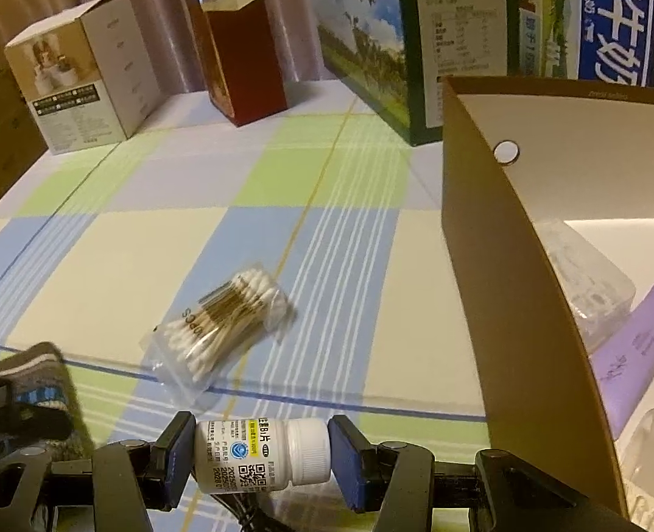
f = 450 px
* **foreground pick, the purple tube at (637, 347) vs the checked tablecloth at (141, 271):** the purple tube
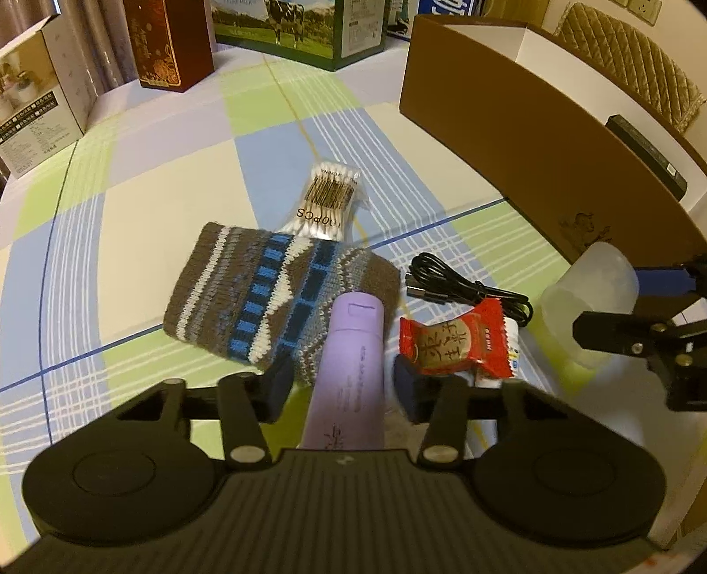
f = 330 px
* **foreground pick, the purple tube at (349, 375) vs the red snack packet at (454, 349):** the purple tube
